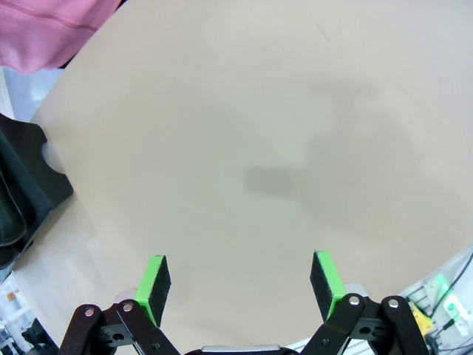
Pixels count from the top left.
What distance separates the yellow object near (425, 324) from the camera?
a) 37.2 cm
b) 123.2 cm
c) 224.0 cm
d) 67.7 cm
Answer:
a
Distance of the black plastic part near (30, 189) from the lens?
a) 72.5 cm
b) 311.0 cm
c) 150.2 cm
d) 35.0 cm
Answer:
d
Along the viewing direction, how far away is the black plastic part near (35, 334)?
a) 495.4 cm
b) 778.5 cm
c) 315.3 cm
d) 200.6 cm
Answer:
d
